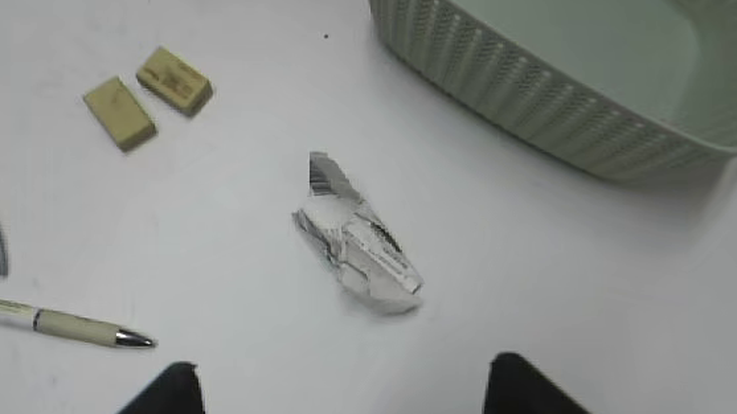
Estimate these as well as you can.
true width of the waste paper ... 35 mm
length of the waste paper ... 83 mm
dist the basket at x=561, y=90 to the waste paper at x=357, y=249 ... 123 mm
